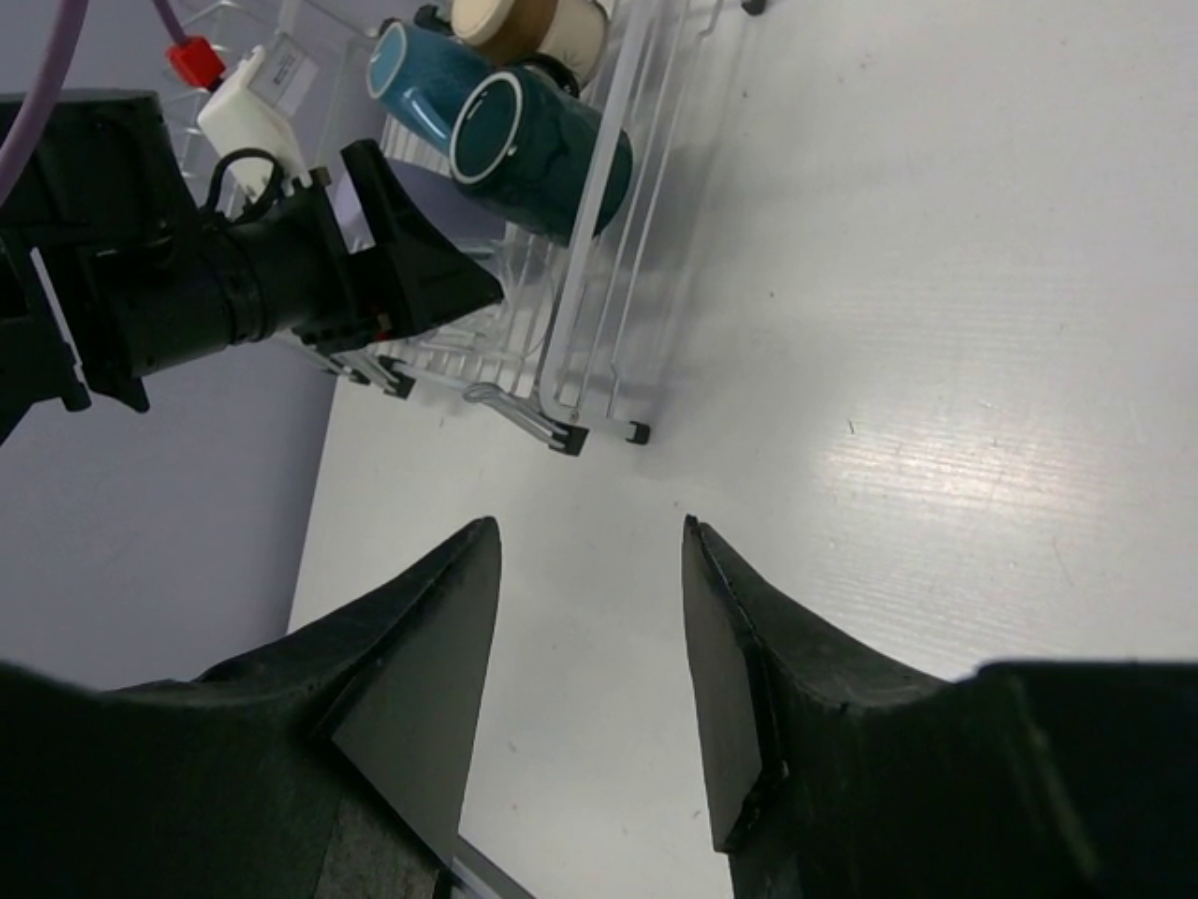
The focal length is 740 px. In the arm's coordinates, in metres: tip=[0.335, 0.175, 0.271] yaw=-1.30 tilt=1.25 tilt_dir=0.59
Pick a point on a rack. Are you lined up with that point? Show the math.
Rack: pixel (543, 356)
Where the gripper would land if it went straight down: (1000, 590)
Offset right in the picture: about -0.200 m
Offset up in the picture: about 0.136 m
Picture right, in the arm's axes = (cos(yaw), sin(yaw)) = (cos(-1.30), sin(-1.30)) = (0.267, -0.964)
Picture up, in the arm's axes = (-sin(yaw), cos(yaw)) = (0.964, 0.267)
Move = offset right * picture right + offset up * picture up = -0.200 * (0.267, -0.964) + 0.136 * (0.964, 0.267) = (0.078, 0.229) m
Goal = tip + move = (0.335, 0.175) + (0.078, 0.229) = (0.413, 0.404) m
Distance to move = sqrt(0.078^2 + 0.229^2) = 0.242 m
Lined up (within 0.02 m)? 0.242 >= 0.02, so no
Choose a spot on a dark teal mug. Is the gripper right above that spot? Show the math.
Dark teal mug: pixel (521, 145)
Where the gripper would land if it went straight down: (1000, 590)
Offset right in the picture: about -0.183 m
Offset up in the picture: about 0.251 m
Picture right, in the arm's axes = (cos(yaw), sin(yaw)) = (cos(-1.30), sin(-1.30)) = (0.267, -0.964)
Picture up, in the arm's axes = (-sin(yaw), cos(yaw)) = (0.964, 0.267)
Move = offset right * picture right + offset up * picture up = -0.183 * (0.267, -0.964) + 0.251 * (0.964, 0.267) = (0.193, 0.243) m
Goal = tip + move = (0.335, 0.175) + (0.193, 0.243) = (0.528, 0.418) m
Distance to move = sqrt(0.193^2 + 0.243^2) = 0.310 m
Lined up (within 0.02 m)? 0.310 >= 0.02, so no
